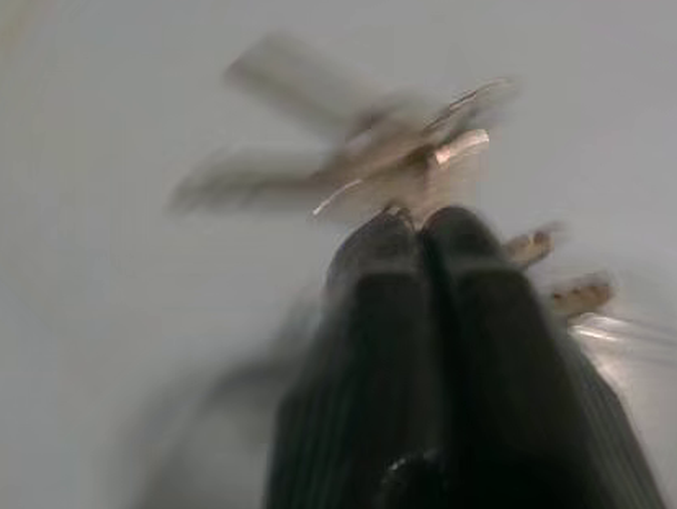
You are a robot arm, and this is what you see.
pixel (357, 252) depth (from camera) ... 3.9in
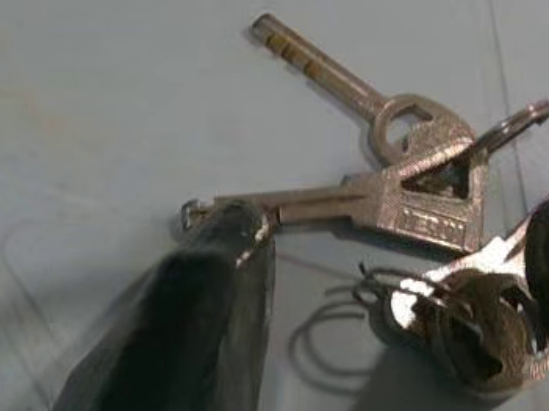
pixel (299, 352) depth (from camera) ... 4.1in
